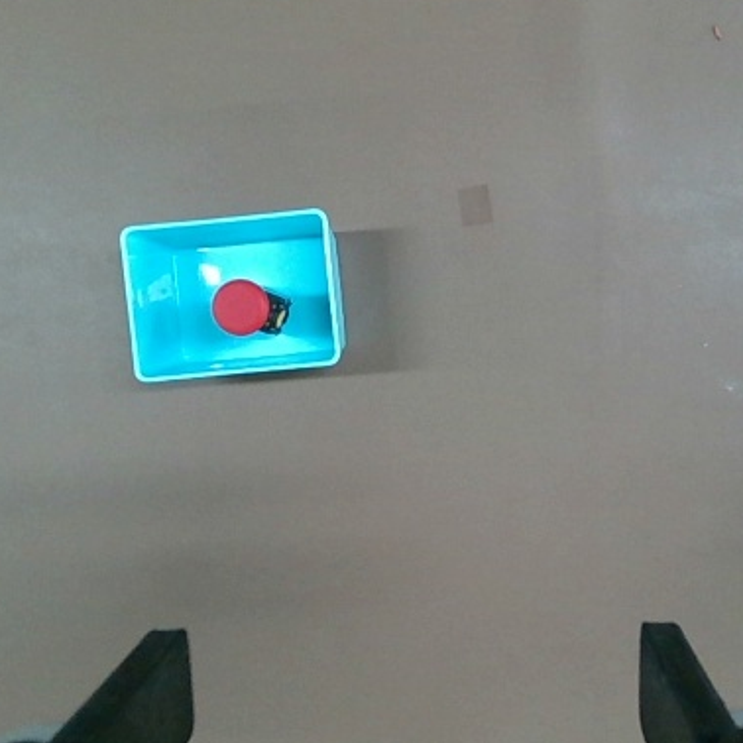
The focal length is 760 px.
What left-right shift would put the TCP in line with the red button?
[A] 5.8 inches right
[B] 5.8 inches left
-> B
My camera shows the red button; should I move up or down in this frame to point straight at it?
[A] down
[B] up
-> B
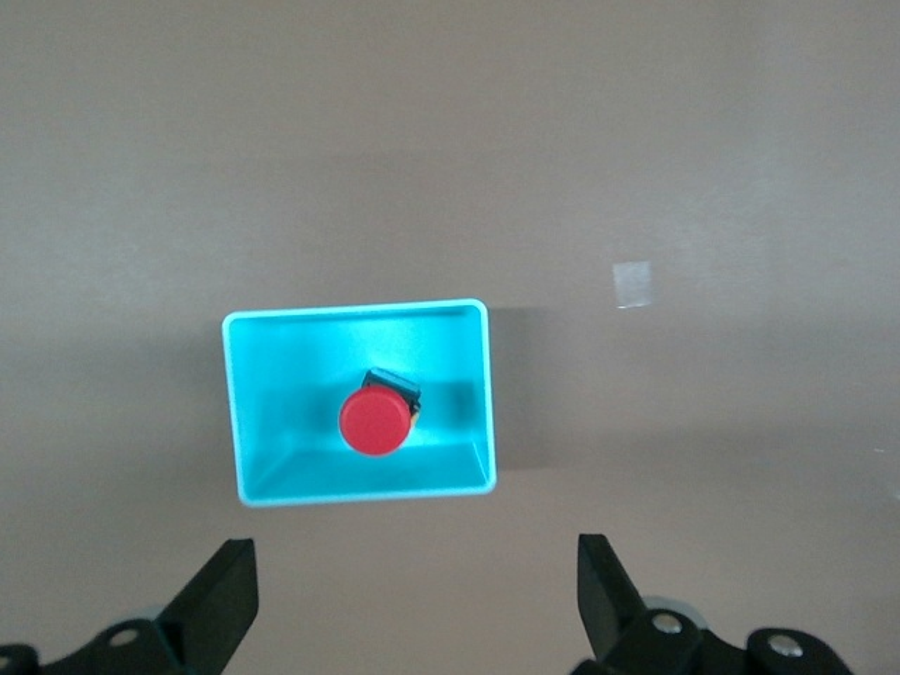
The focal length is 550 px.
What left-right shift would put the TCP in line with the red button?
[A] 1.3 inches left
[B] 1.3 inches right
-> A
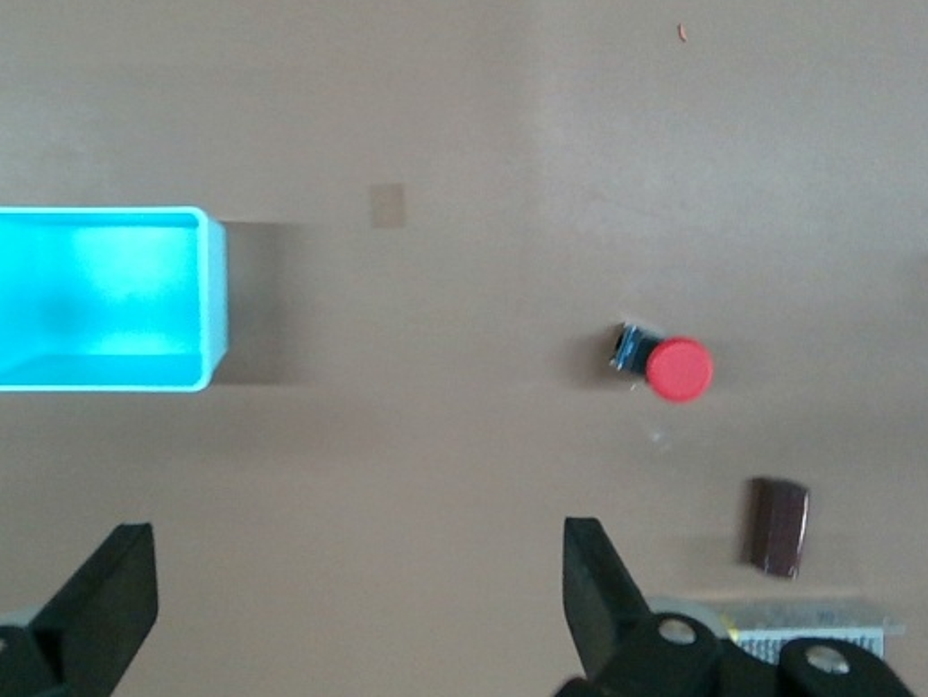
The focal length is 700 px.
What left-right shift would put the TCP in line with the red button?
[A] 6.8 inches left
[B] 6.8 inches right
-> B
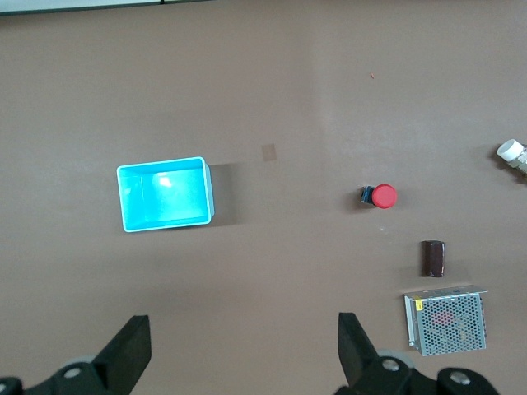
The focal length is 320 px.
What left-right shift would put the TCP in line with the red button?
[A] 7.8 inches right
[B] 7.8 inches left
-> A
